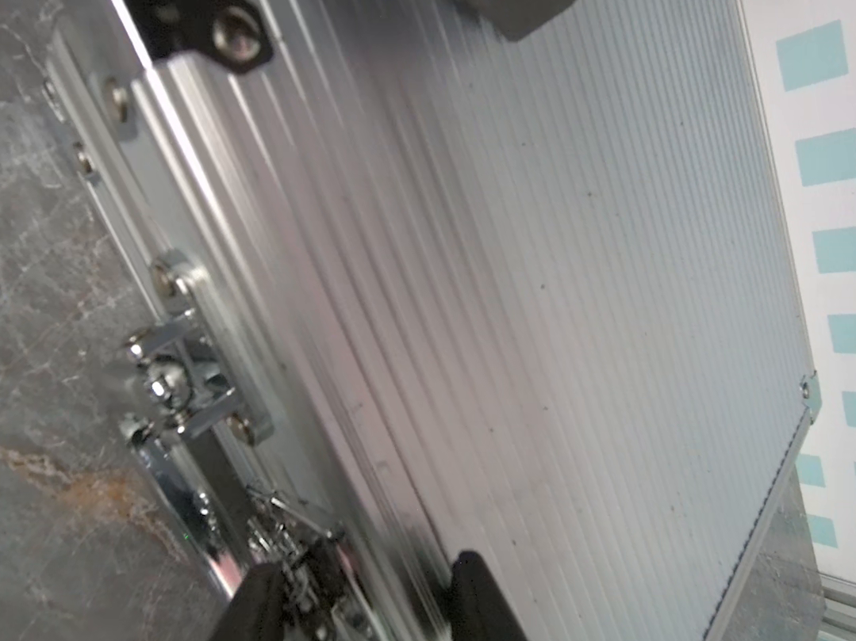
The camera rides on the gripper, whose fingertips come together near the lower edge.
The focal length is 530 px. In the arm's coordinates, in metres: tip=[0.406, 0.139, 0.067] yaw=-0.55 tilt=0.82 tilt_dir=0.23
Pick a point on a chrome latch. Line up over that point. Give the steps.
Chrome latch: at (311, 569)
Where the gripper would land: (362, 605)
Error right in the picture ≈ -0.007 m
Error up in the picture ≈ 0.005 m
Picture right, in the arm's axes = (cos(yaw), sin(yaw)) = (cos(-0.55), sin(-0.55)) = (0.853, -0.523)
Picture up, in the arm's axes = (-sin(yaw), cos(yaw)) = (0.523, 0.853)
Move = error right * picture right + error up * picture up = -0.007 * (0.853, -0.523) + 0.005 * (0.523, 0.853) = (-0.003, 0.008) m
New position = tip + move = (0.406, 0.139) + (-0.003, 0.008) = (0.403, 0.147) m
Distance to move = sqrt((-0.003)^2 + 0.008^2) = 0.009 m
Lined up already (within 0.02 m)? 0.009 < 0.02, so yes
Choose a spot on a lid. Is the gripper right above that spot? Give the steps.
Lid: at (558, 252)
Where the gripper would land: (362, 605)
Error right in the picture ≈ 0.051 m
Error up in the picture ≈ 0.064 m
Picture right, in the arm's axes = (cos(yaw), sin(yaw)) = (cos(-0.55), sin(-0.55)) = (0.853, -0.523)
Picture up, in the arm's axes = (-sin(yaw), cos(yaw)) = (0.523, 0.853)
Move = error right * picture right + error up * picture up = 0.051 * (0.853, -0.523) + 0.064 * (0.523, 0.853) = (0.077, 0.028) m
New position = tip + move = (0.406, 0.139) + (0.077, 0.028) = (0.483, 0.167) m
Distance to move = sqrt(0.077^2 + 0.028^2) = 0.082 m
Lined up (within 0.02 m)? 0.082 >= 0.02, so no
